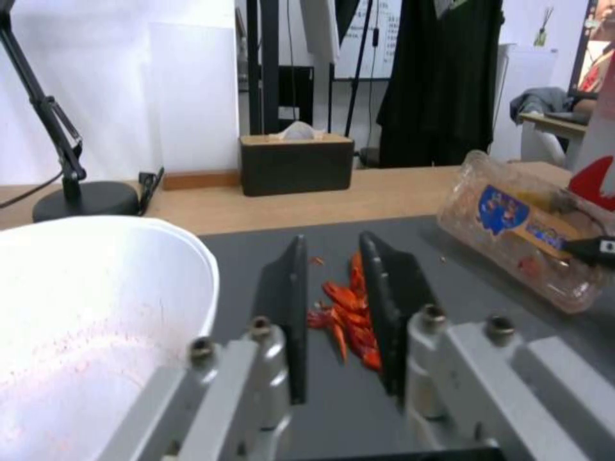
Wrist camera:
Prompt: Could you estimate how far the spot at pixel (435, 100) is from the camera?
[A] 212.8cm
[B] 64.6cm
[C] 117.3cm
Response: C

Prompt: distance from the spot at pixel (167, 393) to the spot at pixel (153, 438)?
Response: 0.8cm

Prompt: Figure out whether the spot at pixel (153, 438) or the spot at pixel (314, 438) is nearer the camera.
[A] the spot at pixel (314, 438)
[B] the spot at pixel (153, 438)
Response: B

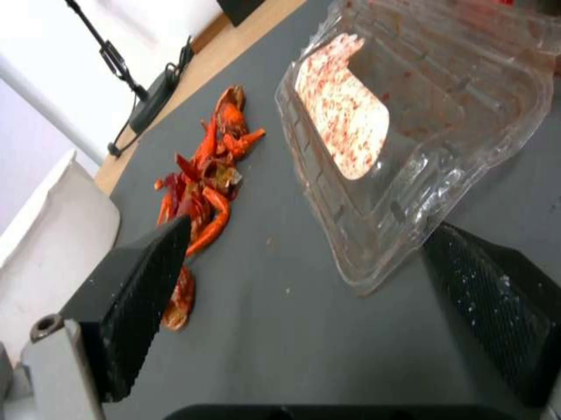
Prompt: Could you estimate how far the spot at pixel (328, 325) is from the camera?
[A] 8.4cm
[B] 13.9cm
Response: B

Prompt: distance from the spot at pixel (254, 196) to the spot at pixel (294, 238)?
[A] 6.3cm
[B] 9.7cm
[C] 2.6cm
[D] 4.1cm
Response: A

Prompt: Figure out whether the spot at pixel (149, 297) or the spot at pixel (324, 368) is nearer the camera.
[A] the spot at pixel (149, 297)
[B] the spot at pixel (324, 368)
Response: A

